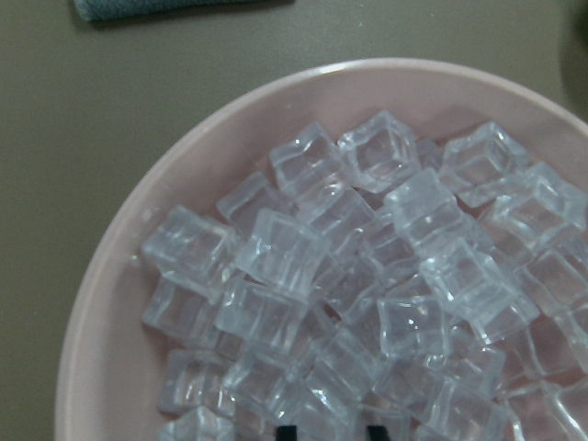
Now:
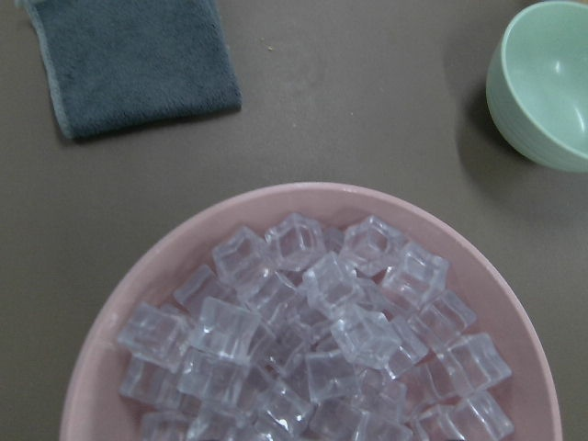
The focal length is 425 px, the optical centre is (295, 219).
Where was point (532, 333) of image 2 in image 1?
out of view
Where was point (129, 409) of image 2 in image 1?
[152, 343]
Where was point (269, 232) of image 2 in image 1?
[344, 139]
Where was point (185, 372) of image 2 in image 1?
[225, 305]
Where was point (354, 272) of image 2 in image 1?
[454, 198]
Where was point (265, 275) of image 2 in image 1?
[334, 192]
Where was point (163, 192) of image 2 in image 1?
[204, 94]
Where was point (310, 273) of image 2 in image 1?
[394, 196]
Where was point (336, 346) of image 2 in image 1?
[424, 292]
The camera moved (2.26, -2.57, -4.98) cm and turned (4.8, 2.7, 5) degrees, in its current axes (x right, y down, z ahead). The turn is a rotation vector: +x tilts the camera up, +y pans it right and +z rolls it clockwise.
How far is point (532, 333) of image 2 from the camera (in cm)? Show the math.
Same point in image 1: out of view, so can't triangulate
Depth by eye ≈ 19.2 cm
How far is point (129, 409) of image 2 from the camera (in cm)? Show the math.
Same point in image 1: (152, 343)
Lens distortion: small
With the camera's turn undone = (152, 343) rotated by (-4.8, -2.7, -5) degrees = (138, 399)
Shift in y = 399 - 409 = -10 px
Pixels from centre = 399 - 219 = 180 px
Depth = (focal length * move down - pixels from centre * move ahead) / shift = (425 * (-2.57) - 180 * (-4.98)) / (-10) = (-1092.25 - (-896.4)) / (-10) = -195.85 / (-10) = 19.6 cm
